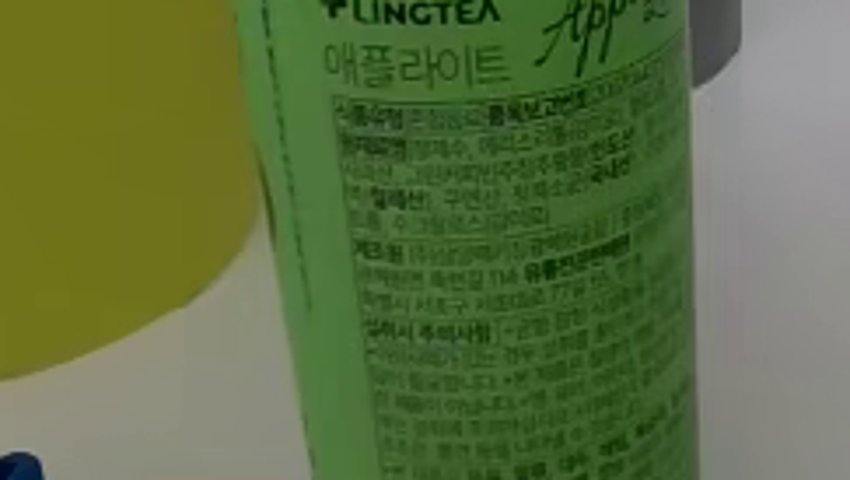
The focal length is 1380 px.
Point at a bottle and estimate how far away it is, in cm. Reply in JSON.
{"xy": [459, 1], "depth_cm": 16.3}
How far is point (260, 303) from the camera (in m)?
0.385
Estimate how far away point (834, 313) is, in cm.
36.4
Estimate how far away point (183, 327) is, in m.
0.376
